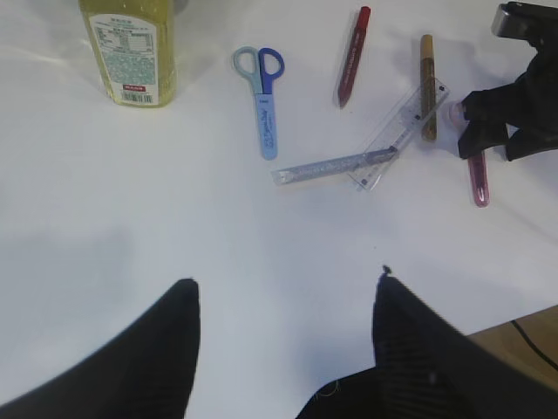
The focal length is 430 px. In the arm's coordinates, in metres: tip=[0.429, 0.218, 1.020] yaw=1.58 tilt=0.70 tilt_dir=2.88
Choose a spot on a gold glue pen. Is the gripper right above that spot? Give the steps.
Gold glue pen: pixel (426, 87)
Spot straight below the gripper: (214, 320)
Offset right in the picture ≈ 0.214 m
Offset up in the picture ≈ 0.246 m
Picture right, in the arm's axes = (cos(yaw), sin(yaw)) = (cos(1.58), sin(1.58)) = (-0.009, 1.000)
Picture up, in the arm's axes = (-sin(yaw), cos(yaw)) = (-1.000, -0.009)
Move = offset right × picture right + offset up × picture up = 0.214 × (-0.009, 1.000) + 0.246 × (-1.000, -0.009) = (-0.248, 0.212) m
New position = tip + move = (0.429, 0.218) + (-0.248, 0.212) = (0.181, 0.430) m
Distance to move = √((-0.248)² + 0.212²) = 0.326 m
Lined up (within 0.02 m)? 0.326 ≥ 0.02, so no
